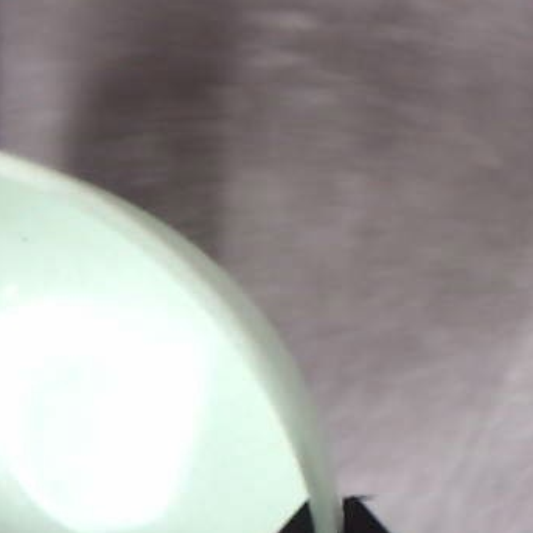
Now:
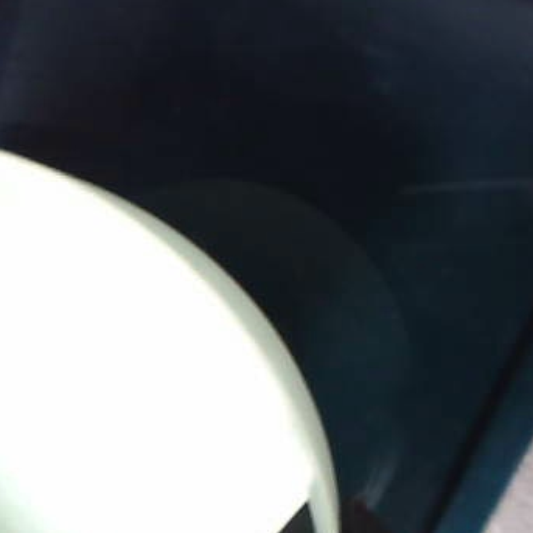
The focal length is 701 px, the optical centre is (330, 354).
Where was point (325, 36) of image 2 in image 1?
out of view
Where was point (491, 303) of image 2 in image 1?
out of view
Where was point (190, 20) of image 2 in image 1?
out of view
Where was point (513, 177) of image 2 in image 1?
out of view
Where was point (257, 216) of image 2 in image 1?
out of view
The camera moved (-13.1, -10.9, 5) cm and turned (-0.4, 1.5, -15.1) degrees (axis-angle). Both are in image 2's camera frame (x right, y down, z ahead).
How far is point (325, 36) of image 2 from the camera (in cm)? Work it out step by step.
Same point in image 1: out of view, so can't triangulate
Estimated depth ≈ 14.6 cm
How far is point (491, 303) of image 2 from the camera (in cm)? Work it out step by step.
Same point in image 1: out of view, so can't triangulate
Estimated depth ≈ 14.9 cm
